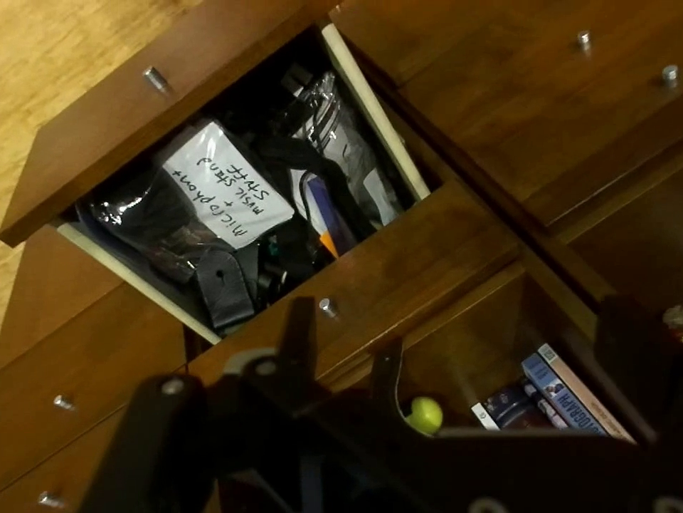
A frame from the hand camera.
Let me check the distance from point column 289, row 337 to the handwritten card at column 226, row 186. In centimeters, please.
39.0 cm

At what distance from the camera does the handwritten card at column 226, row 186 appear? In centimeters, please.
50.0 cm

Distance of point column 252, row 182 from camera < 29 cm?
no

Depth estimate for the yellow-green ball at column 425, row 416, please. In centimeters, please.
50.9 cm

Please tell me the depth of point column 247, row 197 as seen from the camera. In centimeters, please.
51.1 cm

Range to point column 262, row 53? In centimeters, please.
40.7 cm

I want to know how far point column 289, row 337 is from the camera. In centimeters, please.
13.2 cm

